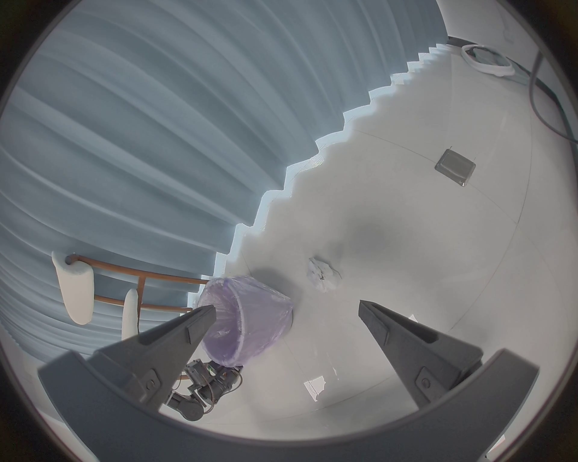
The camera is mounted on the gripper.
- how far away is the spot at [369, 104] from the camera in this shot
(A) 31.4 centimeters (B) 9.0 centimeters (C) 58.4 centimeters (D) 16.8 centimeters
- (C) 58.4 centimeters
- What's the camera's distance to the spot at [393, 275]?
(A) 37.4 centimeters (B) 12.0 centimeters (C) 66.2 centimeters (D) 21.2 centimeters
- (A) 37.4 centimeters
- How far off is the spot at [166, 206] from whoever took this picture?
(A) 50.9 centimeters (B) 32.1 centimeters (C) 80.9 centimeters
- (A) 50.9 centimeters
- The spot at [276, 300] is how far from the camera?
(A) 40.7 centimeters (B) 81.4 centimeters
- (A) 40.7 centimeters
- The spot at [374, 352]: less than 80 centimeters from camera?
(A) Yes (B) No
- (A) Yes
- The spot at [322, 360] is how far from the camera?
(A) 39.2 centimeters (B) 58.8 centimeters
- (A) 39.2 centimeters
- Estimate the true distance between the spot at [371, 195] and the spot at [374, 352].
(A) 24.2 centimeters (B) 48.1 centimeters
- (B) 48.1 centimeters
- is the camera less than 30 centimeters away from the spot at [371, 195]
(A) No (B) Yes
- (A) No
